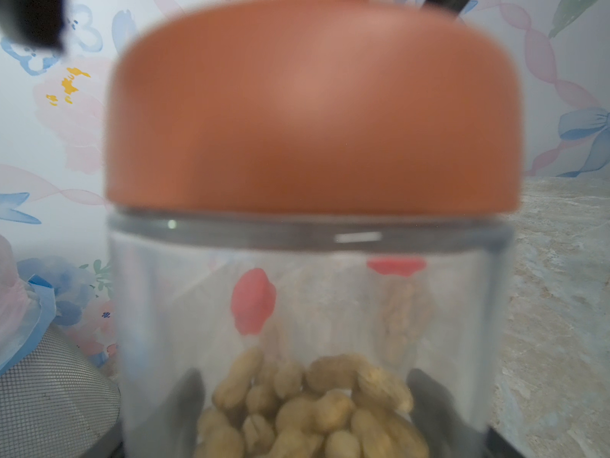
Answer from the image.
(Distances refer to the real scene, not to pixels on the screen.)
The vector from the point at (589, 184) to the point at (414, 379) has a length of fifty-five centimetres.
Measured from the camera, the point at (561, 317) is twenty-eight centimetres away.
The point at (580, 105) is at a depth of forty-five centimetres.
The estimated depth of the point at (78, 22) from the camera is forty-one centimetres.
Straight-line distance, the point at (78, 22) to the point at (84, 281): forty-one centimetres.
